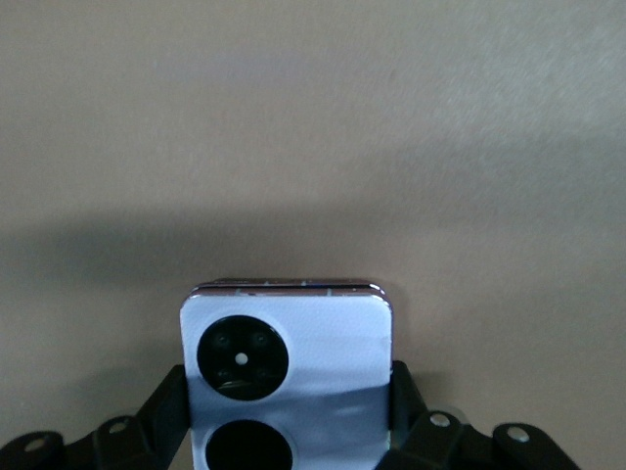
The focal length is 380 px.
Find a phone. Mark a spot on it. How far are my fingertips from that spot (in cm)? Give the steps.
Where the fingertips would meet: at (290, 374), depth: about 16.4 cm
Phone: at (288, 356), depth: about 13.3 cm
Forward = object depth - fingertip depth = 13.3 - 16.4 = -3.1 cm
Right of the fingertips: about 0.1 cm
Down from the fingertips: about -1.8 cm
Straight-line distance = sqrt(forward^2 + right^2 + down^2) = sqrt((-3.1)^2 + 0.1^2 + (-1.8)^2) = 3.6 cm
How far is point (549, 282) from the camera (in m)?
0.141
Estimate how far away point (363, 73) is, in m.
0.135
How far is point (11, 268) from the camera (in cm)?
15.8
